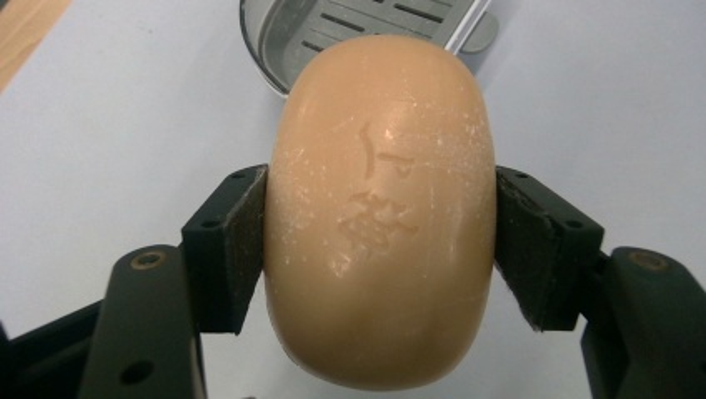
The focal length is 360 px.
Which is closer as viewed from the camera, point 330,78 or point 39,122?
point 330,78

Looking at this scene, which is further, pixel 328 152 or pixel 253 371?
pixel 253 371

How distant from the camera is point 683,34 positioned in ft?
0.570

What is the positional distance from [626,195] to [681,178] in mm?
25

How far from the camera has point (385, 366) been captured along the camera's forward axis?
0.269 ft

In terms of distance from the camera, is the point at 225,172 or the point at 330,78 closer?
the point at 330,78

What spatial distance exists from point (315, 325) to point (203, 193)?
139mm

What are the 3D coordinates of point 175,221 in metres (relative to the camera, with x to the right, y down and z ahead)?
(-0.096, 0.012, 0.196)

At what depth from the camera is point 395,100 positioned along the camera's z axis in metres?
0.084

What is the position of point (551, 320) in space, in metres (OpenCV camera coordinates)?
(0.043, 0.026, 0.078)

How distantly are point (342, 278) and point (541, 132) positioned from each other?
0.479ft

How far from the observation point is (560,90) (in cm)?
17.8

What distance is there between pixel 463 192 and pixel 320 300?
0.041m

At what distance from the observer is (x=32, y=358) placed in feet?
0.205

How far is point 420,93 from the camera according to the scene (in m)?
0.086

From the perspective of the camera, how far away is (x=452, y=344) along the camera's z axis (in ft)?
0.279

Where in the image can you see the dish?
(350,32)

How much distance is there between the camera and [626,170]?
0.172 metres
